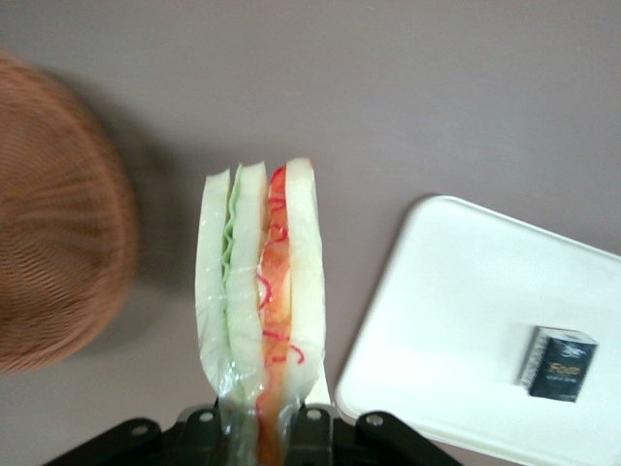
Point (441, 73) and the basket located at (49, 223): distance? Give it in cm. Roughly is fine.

40 cm

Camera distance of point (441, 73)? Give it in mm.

347 mm

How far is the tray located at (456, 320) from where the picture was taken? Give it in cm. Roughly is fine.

40 cm

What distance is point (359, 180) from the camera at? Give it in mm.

370 mm

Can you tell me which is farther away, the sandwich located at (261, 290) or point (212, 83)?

Point (212, 83)

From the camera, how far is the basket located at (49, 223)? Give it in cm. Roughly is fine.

36 cm

